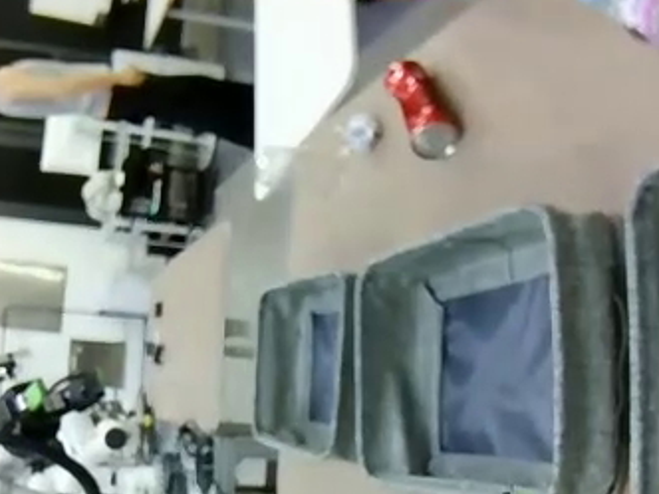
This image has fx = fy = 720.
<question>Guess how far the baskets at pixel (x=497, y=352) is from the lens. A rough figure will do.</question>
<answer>0.65 m.</answer>
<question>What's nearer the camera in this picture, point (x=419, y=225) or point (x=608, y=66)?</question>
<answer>Point (x=608, y=66).</answer>
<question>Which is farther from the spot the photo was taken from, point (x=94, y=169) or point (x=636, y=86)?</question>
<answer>Point (x=94, y=169).</answer>
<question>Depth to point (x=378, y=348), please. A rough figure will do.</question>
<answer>0.74 m.</answer>
